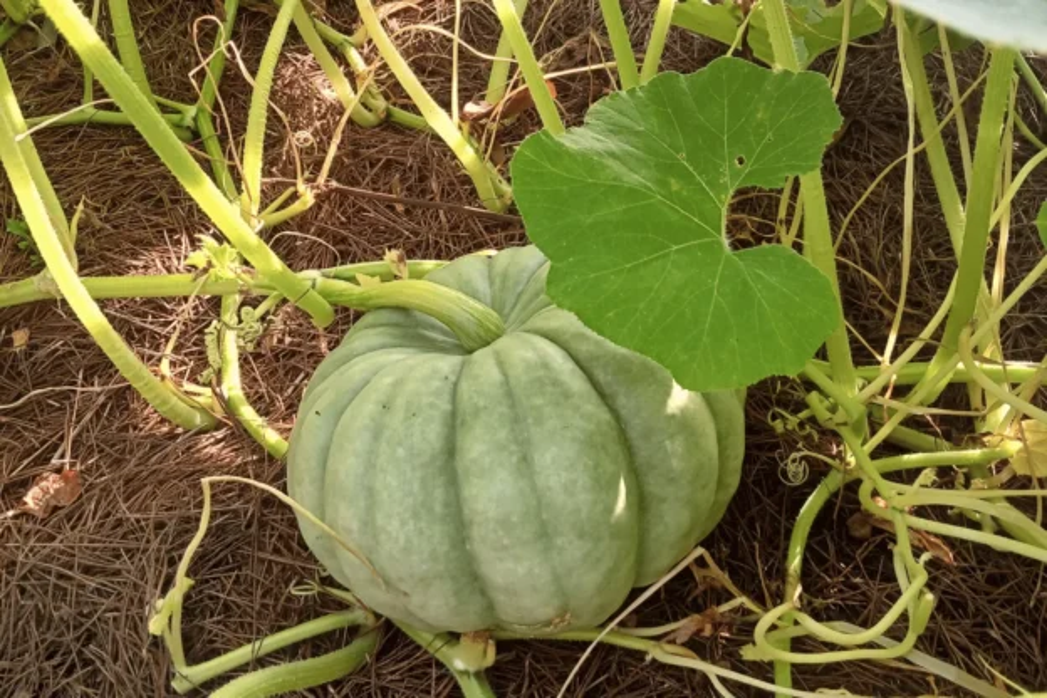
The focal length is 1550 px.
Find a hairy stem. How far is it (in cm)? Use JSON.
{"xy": [977, 210], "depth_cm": 88.4}
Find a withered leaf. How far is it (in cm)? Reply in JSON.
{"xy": [51, 494], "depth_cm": 112.4}
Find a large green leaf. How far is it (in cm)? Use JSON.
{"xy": [673, 220], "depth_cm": 80.8}
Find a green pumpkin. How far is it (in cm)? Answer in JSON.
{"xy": [505, 462], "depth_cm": 86.0}
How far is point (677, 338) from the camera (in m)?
0.798
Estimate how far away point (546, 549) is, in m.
0.861
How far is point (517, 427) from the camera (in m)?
0.869
